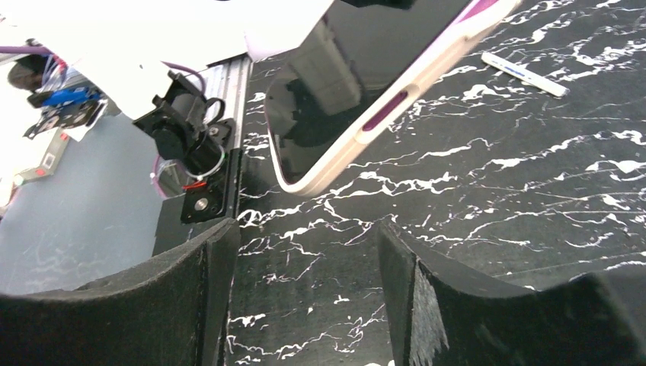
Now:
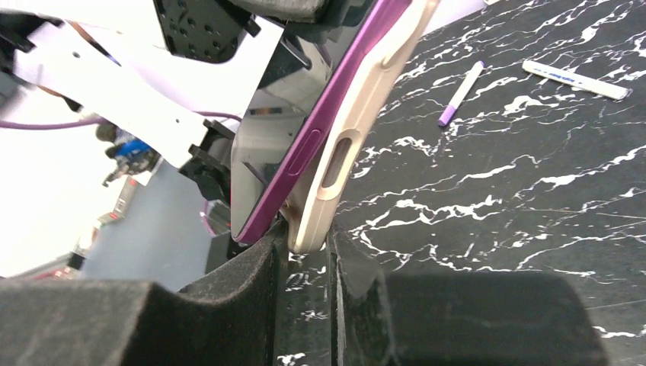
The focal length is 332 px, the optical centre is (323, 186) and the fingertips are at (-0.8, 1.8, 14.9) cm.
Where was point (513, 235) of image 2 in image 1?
[466, 209]
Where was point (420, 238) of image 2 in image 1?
[381, 208]
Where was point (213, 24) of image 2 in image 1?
out of view
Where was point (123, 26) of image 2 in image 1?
out of view
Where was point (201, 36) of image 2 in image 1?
out of view
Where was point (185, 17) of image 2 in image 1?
out of view
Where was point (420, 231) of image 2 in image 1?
[382, 201]
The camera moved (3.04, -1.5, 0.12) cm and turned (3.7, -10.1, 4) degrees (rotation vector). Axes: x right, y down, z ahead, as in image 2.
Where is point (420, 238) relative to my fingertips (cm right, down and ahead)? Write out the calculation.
In image 1: (381, 208)
Lens distortion: small
With the camera's turn undone = (381, 208) rotated by (-3.7, 10.1, -4) degrees = (447, 225)
Disparity in x = 447 − 420 = 27 px
Pixels from centre = 447 − 323 = 124 px
Depth = (focal length × move right − pixels from centre × move ahead) / disparity = (332 × 3.04 − 124 × 0.12) / 27 = (1009.28 − 14.88) / 27 = 994.4 / 27 = 36.8 cm
Right of the camera = (x − centre x) × depth / focal length = (420 − 323) × 36.8 / 332 = 10.8 cm
Down from the camera = (y − centre y) × depth / focal length = (238 − 186) × 36.8 / 332 = 5.8 cm
From the fingertips = (right, down, depth) − fingertips = (10.8, 5.8, 36.8) − (-0.8, 1.8, 14.9) = (11.6, 4.0, 21.9) cm
Between the fingers? no
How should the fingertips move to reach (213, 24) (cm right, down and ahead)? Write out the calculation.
In image 1: out of view, so can't triangulate
Depth ≈ 24.7 cm
Right of the camera ≈ -8.3 cm
Down from the camera ≈ -12.2 cm
From the fingertips = (right, down, depth) − fingertips = (-8.3, -12.2, 24.7) − (-0.8, 1.8, 14.9) = (-7.5, -14.0, 9.8) cm
Between the fingers? no
